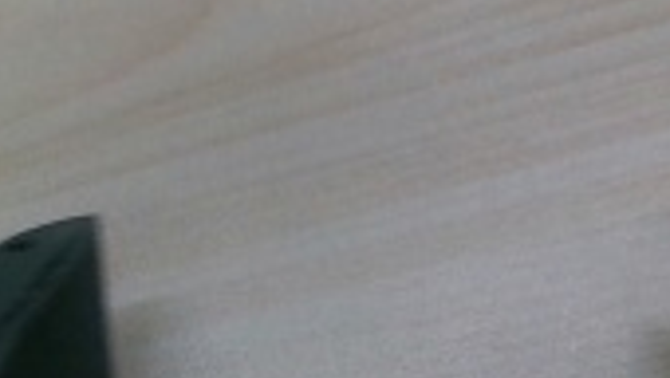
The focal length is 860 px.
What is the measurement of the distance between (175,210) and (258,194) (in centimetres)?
1.2

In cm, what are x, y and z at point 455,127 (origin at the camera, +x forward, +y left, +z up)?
(13.0, -1.8, 0.9)

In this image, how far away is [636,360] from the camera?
112 mm

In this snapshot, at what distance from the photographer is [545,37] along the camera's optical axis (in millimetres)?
138

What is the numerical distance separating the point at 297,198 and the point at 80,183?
0.104 ft

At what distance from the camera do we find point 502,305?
0.116 metres

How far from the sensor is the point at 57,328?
0.079 metres

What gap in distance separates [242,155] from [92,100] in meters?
0.025

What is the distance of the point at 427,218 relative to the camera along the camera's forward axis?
0.122 meters

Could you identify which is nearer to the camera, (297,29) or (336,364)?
(336,364)

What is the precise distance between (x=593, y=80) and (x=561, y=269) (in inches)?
1.31

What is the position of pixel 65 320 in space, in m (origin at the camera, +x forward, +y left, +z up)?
(0.081, 0.026, -0.013)

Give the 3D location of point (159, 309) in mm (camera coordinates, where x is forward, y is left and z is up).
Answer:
(115, 24, -16)

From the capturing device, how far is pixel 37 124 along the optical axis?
0.423ft

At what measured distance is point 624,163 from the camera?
0.417 feet

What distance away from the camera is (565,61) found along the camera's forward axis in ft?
0.446

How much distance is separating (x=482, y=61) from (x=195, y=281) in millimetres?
57

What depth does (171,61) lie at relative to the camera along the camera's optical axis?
0.135 meters

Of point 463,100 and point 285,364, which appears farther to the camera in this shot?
point 463,100

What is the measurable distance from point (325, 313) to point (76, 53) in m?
0.059

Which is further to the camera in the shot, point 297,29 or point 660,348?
point 297,29
